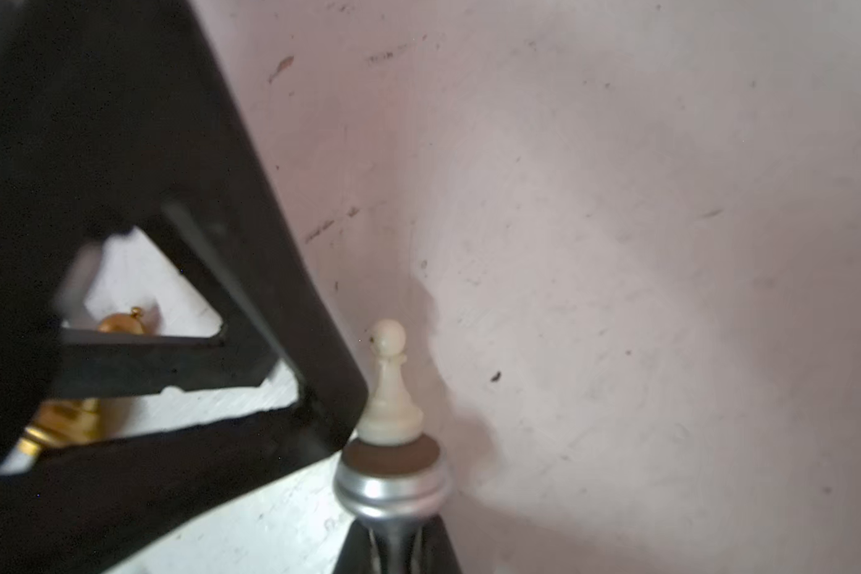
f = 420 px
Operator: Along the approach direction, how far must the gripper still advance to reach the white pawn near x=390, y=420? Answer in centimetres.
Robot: 1.1
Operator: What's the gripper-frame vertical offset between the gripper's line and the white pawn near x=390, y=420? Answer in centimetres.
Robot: up 2.3
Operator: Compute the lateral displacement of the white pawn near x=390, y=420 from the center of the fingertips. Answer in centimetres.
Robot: left 0.2
